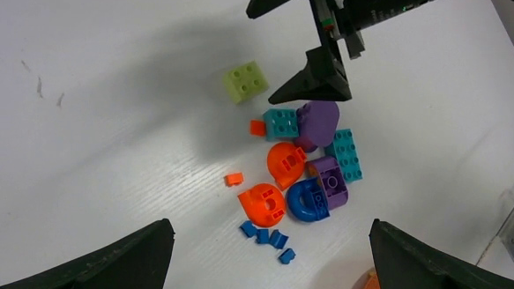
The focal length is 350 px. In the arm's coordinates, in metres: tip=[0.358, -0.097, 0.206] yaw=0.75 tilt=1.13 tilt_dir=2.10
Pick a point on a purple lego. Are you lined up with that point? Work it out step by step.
Purple lego: pixel (318, 115)
Spot straight below the gripper: (185, 246)
Error right in the image ~ 0.133 m
Error up in the image ~ 0.144 m
Image right, in the arm's axes = (cos(yaw), sin(yaw)) = (cos(0.75), sin(0.75)) = (0.732, 0.682)
Image up, in the arm's axes = (-sin(yaw), cos(yaw)) = (-0.682, 0.732)
Move = error right * image right + error up * image up = 0.133 * (0.732, 0.682) + 0.144 * (-0.682, 0.732) = (-0.001, 0.196) m
New position = tip + move = (0.358, -0.097) + (-0.001, 0.196) = (0.357, 0.099) m
Length of the move = sqrt((-0.001)**2 + 0.196**2) = 0.196 m
Lined up (within 0.02 m)? 0.196 >= 0.02, so no
